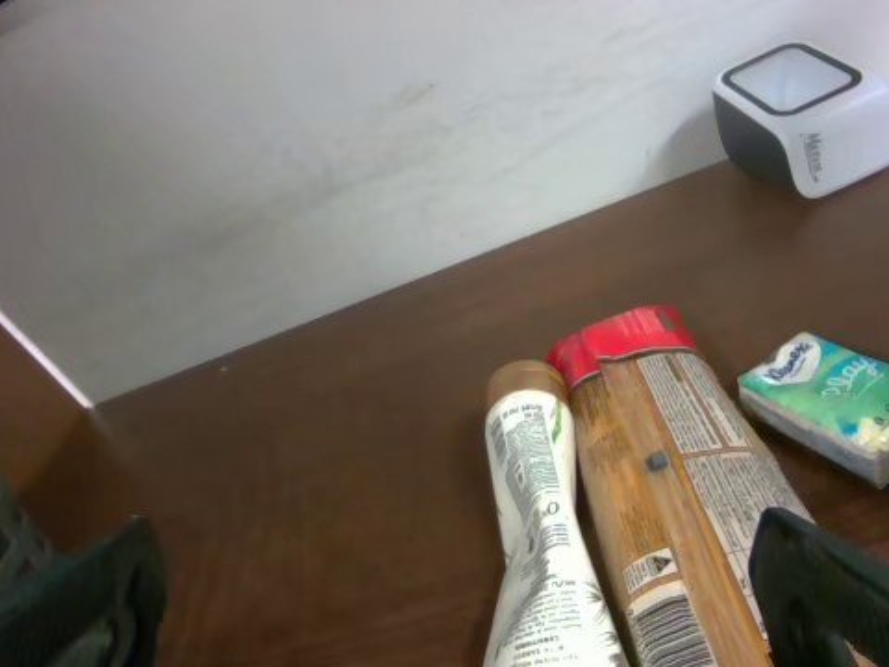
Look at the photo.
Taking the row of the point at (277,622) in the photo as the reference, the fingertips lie above it.
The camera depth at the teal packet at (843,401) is 26 centimeters.
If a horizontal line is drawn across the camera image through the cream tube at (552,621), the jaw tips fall above it.
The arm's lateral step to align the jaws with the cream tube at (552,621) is 3 centimeters right.
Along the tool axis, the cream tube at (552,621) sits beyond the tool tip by 8 centimeters.
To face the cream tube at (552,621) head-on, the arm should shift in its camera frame down.
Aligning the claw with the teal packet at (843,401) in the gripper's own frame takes 17 centimeters right and 7 centimeters down.
